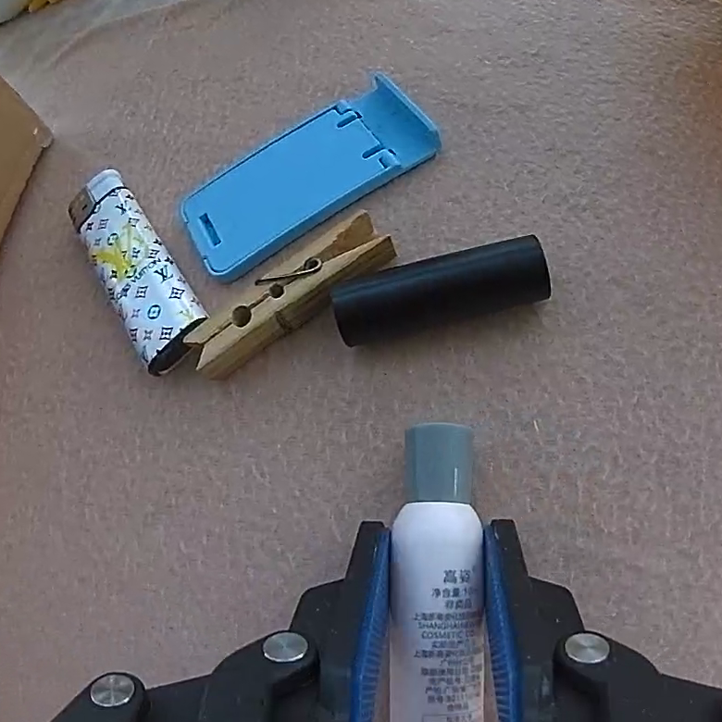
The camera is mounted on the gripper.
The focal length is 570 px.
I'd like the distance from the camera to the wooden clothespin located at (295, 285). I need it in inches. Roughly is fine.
5 inches

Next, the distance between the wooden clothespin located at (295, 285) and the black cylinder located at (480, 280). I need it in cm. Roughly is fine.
5 centimeters

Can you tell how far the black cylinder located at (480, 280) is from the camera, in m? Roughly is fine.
0.13 meters

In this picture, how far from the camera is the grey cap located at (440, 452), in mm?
123 millimeters

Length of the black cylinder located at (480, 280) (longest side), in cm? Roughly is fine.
5 centimeters

